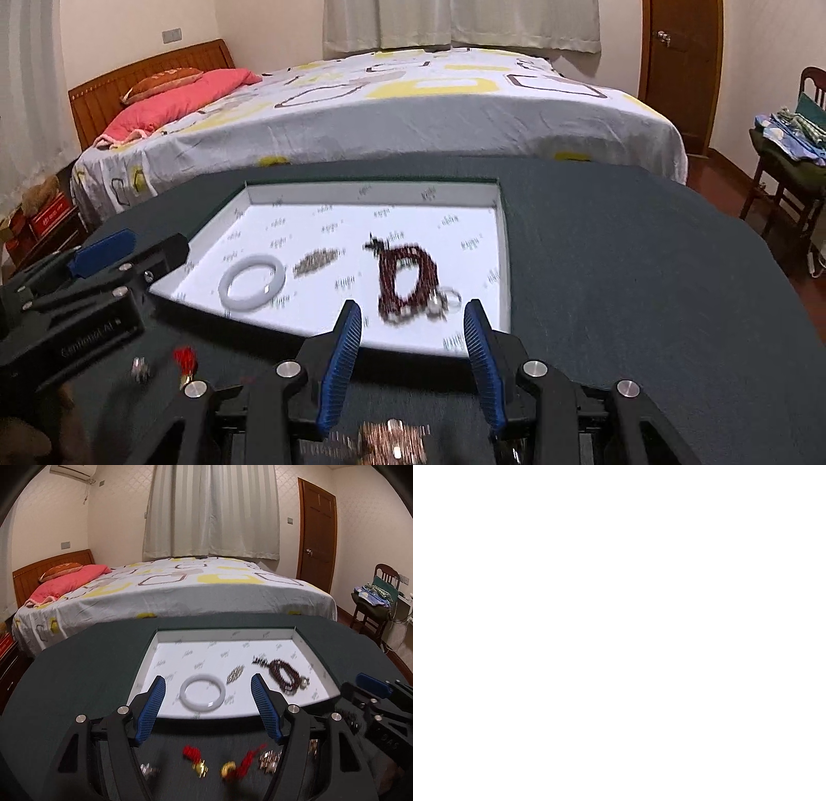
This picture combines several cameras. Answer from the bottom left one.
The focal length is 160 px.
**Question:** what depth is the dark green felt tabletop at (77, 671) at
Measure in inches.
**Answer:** About 10 inches from the camera.

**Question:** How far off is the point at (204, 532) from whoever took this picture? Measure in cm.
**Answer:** The camera is 149 centimetres from the point at (204, 532).

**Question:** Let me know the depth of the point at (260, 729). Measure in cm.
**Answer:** Maybe 18 centimetres.

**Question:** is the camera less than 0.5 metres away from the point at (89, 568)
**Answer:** No.

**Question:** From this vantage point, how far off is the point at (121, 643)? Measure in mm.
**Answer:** Around 363 millimetres.

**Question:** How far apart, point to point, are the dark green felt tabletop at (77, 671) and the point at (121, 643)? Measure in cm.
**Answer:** Best guess: 14 centimetres.

